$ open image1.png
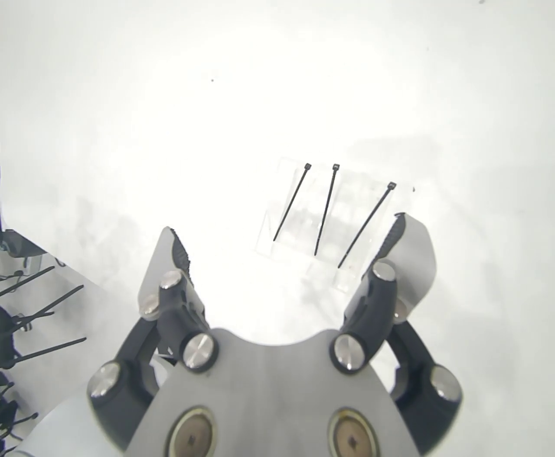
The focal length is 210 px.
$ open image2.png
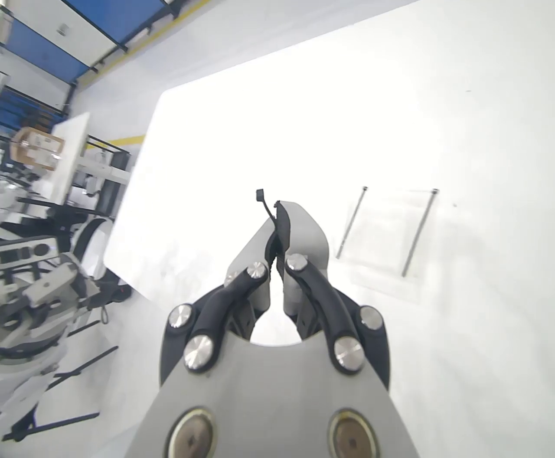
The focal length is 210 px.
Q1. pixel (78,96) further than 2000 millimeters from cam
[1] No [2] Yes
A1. 2

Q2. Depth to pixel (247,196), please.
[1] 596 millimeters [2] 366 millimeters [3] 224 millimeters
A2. 2

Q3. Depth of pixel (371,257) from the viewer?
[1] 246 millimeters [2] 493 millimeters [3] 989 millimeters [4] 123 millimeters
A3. 1

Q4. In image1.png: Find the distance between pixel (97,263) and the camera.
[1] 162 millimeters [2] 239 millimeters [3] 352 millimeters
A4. 3

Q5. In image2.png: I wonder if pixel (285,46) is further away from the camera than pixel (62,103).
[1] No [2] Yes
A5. 1

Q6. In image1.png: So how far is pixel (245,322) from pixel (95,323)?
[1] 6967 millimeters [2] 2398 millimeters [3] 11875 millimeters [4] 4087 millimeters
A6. 2

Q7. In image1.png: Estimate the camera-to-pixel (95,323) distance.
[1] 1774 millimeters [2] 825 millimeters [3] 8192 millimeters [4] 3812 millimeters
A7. 1

